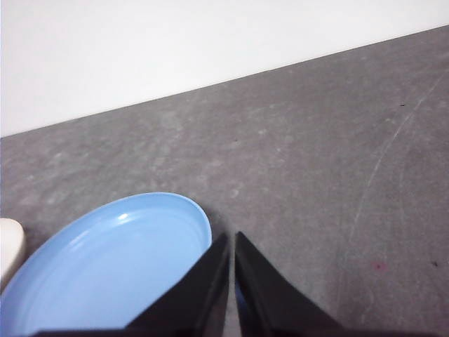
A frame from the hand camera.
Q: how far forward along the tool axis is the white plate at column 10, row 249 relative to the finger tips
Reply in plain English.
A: 20.7cm ahead.
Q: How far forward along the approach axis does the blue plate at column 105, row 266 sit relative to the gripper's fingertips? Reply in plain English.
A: Looks like 15.3cm.
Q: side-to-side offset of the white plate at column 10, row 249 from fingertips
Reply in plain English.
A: 25.7cm left, approximately.
